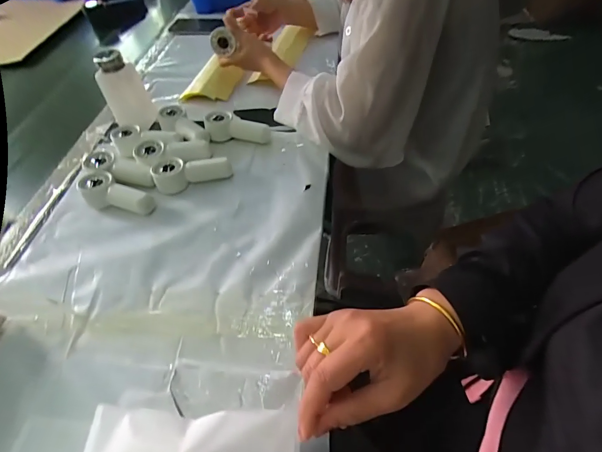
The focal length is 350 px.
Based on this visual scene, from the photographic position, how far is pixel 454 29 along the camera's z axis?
0.486 m

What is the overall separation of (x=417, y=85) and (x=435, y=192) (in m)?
0.264

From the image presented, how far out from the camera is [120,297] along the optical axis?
1.338ft

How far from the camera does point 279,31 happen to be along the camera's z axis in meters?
0.776

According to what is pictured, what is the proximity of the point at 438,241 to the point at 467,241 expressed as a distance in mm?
58

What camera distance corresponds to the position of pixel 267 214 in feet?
1.560

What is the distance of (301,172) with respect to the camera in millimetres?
522

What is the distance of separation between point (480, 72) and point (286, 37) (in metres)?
0.418

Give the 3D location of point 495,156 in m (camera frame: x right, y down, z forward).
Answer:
(0.859, -0.306, 1.556)

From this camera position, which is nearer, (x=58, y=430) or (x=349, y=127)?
(x=58, y=430)

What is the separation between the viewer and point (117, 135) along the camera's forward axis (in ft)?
1.866

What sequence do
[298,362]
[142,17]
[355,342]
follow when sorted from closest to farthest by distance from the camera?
[355,342] → [298,362] → [142,17]

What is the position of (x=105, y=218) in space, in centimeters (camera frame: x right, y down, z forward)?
(-27.2, -1.0, 49.1)

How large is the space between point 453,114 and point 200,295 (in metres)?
0.513

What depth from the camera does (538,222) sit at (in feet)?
1.130

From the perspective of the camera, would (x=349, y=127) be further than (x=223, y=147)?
No

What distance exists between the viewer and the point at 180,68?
2.609ft

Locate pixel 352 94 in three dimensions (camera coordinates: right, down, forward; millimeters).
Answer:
(70, -181, 485)

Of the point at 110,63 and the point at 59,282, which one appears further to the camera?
the point at 110,63

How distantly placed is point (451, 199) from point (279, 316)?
1.189 metres

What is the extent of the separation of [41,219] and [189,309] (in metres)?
0.290

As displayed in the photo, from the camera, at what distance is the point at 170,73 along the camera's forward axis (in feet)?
2.523

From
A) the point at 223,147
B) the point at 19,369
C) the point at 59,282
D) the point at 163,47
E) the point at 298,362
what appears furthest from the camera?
the point at 163,47
